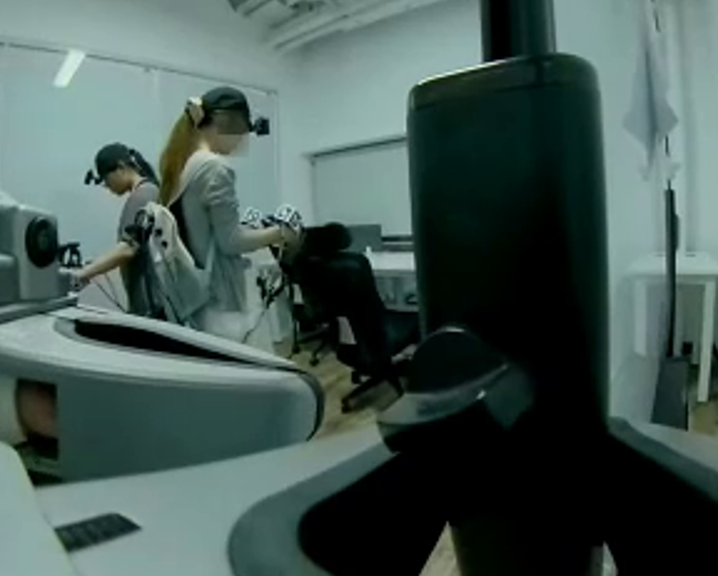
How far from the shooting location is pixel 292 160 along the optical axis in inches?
155.18

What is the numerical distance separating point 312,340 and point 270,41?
2.918 meters

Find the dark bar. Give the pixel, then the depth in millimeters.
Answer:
(512, 340), 80 millimeters

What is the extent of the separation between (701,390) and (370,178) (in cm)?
315.1

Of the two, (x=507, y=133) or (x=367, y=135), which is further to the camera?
(x=367, y=135)

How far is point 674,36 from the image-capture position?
1.549 metres

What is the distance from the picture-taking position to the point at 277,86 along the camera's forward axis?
145.52 inches

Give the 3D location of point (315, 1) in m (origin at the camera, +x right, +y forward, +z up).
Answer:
(-0.598, 3.035, 2.534)

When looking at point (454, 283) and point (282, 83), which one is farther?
point (282, 83)

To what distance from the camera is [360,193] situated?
3.654 metres

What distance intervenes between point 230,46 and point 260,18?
1.523ft

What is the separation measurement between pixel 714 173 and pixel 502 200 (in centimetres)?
268.4

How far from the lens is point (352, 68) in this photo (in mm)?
3379

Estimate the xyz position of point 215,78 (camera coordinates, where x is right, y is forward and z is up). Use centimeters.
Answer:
(-141.1, 328.0, 179.0)

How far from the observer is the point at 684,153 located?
1684mm

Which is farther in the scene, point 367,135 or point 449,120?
point 367,135

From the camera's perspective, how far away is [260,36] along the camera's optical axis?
347.1 cm

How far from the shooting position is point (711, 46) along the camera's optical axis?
1295 mm
